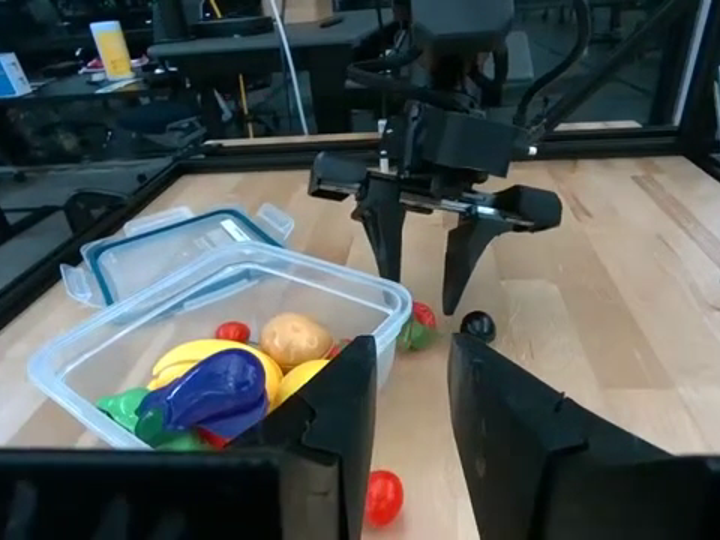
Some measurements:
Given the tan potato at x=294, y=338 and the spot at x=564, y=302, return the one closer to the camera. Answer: The tan potato at x=294, y=338 is closest.
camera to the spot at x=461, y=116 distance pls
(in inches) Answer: Approximately 11.3 inches.
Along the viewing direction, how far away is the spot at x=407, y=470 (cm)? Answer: Close to 26.7 centimetres.
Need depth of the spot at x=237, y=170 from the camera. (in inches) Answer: The depth is 28.5 inches.
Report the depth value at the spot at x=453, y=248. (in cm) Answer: The depth is 35.7 centimetres.
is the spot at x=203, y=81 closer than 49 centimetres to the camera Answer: no
